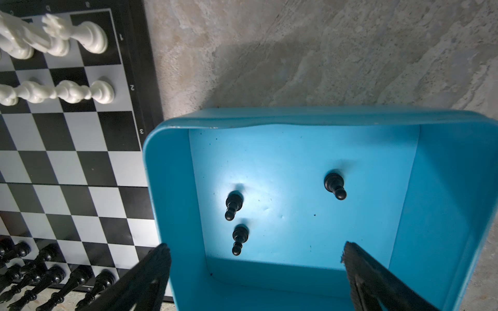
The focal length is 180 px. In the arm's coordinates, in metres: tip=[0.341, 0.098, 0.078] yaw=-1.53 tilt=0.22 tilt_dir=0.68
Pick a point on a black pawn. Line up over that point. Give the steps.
Black pawn: at (334, 182)
Where the gripper would land: (264, 189)
Error right in the image ≈ 0.057 m
Error up in the image ≈ 0.014 m
Image right, in the arm's axes = (cos(yaw), sin(yaw)) = (cos(-1.53), sin(-1.53)) = (0.041, -0.999)
Image up, in the arm's axes = (-sin(yaw), cos(yaw)) = (0.999, 0.041)
Move = error right × image right + error up × image up = 0.057 × (0.041, -0.999) + 0.014 × (0.999, 0.041) = (0.016, -0.056) m
Target = tip + move = (0.341, 0.098) + (0.016, -0.056) = (0.357, 0.042) m
Distance to move = √(0.016² + (-0.056)²) = 0.058 m
Already lined up (within 0.02 m)? 0.058 ≥ 0.02, so no
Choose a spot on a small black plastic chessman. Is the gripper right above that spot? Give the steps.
Small black plastic chessman: at (104, 280)
Where the gripper would land: (264, 189)
Error right in the image ≈ -0.175 m
Error up in the image ≈ -0.106 m
Image right, in the arm's axes = (cos(yaw), sin(yaw)) = (cos(-1.53), sin(-1.53)) = (0.041, -0.999)
Image up, in the arm's axes = (-sin(yaw), cos(yaw)) = (0.999, 0.041)
Move = error right × image right + error up × image up = -0.175 × (0.041, -0.999) + (-0.106) × (0.999, 0.041) = (-0.113, 0.170) m
Target = tip + move = (0.341, 0.098) + (-0.113, 0.170) = (0.228, 0.268) m
Distance to move = √((-0.113)² + 0.170²) = 0.204 m
Lined up (within 0.02 m)? 0.204 ≥ 0.02, so no
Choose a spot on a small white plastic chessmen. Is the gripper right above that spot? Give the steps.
Small white plastic chessmen: at (80, 91)
Where the gripper would land: (264, 189)
Error right in the image ≈ -0.121 m
Error up in the image ≈ 0.080 m
Image right, in the arm's axes = (cos(yaw), sin(yaw)) = (cos(-1.53), sin(-1.53)) = (0.041, -0.999)
Image up, in the arm's axes = (-sin(yaw), cos(yaw)) = (0.999, 0.041)
Move = error right × image right + error up × image up = -0.121 × (0.041, -0.999) + 0.080 × (0.999, 0.041) = (0.075, 0.124) m
Target = tip + move = (0.341, 0.098) + (0.075, 0.124) = (0.416, 0.222) m
Distance to move = √(0.075² + 0.124²) = 0.145 m
Lined up (within 0.02 m)? 0.145 ≥ 0.02, so no
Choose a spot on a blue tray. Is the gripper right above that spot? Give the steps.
Blue tray: at (414, 160)
Where the gripper would land: (264, 189)
Error right in the image ≈ 0.117 m
Error up in the image ≈ 0.031 m
Image right, in the arm's axes = (cos(yaw), sin(yaw)) = (cos(-1.53), sin(-1.53)) = (0.041, -0.999)
Image up, in the arm's axes = (-sin(yaw), cos(yaw)) = (0.999, 0.041)
Move = error right × image right + error up × image up = 0.117 × (0.041, -0.999) + 0.031 × (0.999, 0.041) = (0.036, -0.116) m
Target = tip + move = (0.341, 0.098) + (0.036, -0.116) = (0.377, -0.018) m
Distance to move = √(0.036² + (-0.116)²) = 0.121 m
Lined up (within 0.02 m)? 0.121 ≥ 0.02, so no
